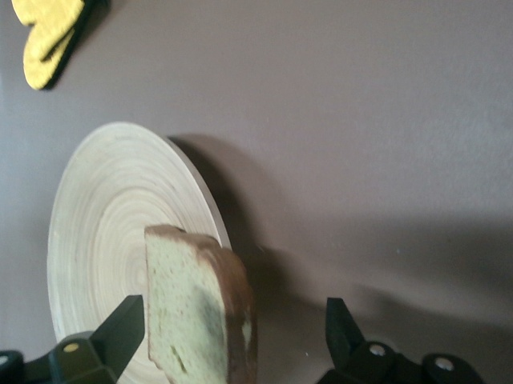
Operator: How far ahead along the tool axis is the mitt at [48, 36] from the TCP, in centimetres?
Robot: 27.4
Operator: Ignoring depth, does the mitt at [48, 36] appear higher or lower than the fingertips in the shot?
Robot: higher
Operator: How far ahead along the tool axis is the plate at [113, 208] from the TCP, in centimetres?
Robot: 17.0
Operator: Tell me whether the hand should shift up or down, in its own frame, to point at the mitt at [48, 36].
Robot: up
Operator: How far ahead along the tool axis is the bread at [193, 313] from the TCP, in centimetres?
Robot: 2.6
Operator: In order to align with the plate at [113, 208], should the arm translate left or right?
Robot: left
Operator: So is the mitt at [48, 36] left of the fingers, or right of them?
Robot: left
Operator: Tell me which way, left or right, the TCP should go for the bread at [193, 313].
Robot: left
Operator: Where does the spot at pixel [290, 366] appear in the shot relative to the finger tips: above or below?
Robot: below
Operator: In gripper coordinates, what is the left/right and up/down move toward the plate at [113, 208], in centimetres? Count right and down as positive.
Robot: -14.2, -2.4
